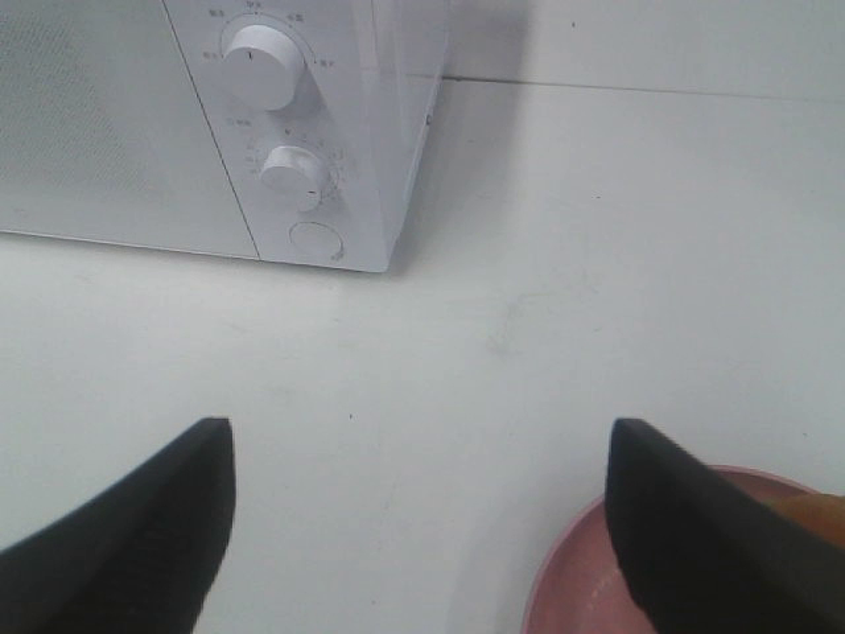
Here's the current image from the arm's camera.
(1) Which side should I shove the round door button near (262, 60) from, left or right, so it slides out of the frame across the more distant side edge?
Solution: left
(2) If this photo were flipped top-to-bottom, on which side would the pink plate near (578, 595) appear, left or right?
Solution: right
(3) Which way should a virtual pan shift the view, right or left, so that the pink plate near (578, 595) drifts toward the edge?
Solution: left
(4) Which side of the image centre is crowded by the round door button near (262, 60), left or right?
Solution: left
